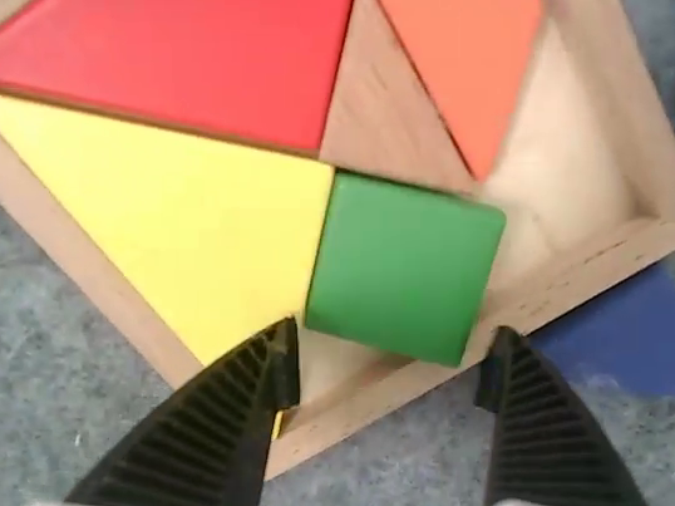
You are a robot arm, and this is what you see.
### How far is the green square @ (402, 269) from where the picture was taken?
Maybe 12.2 centimeters.

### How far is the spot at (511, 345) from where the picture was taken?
Maybe 11.2 centimeters.

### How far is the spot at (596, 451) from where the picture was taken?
Maybe 8.8 centimeters.

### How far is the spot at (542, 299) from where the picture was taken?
Maybe 12.9 centimeters.

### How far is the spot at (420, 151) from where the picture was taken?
Maybe 11.9 centimeters.

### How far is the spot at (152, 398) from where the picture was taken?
Maybe 14.2 centimeters.

